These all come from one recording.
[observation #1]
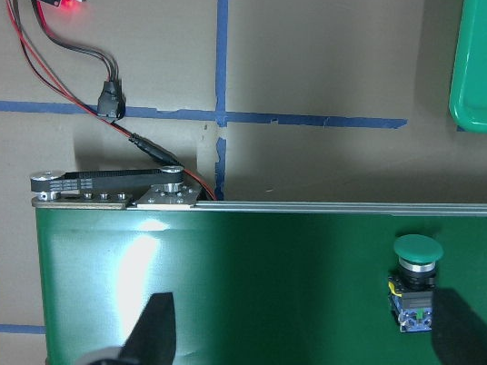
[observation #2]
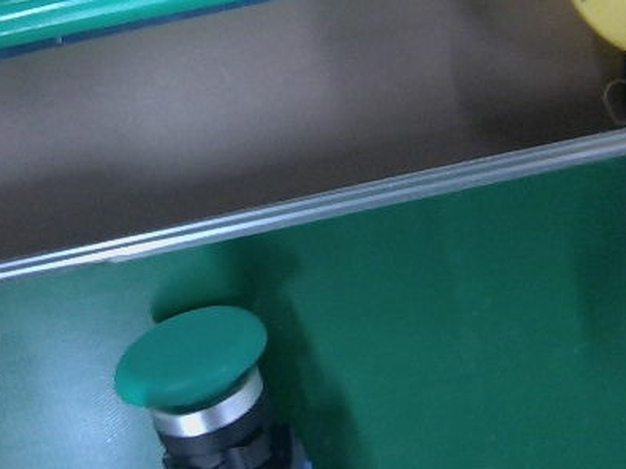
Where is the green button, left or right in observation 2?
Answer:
left
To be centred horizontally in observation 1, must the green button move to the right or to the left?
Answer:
left
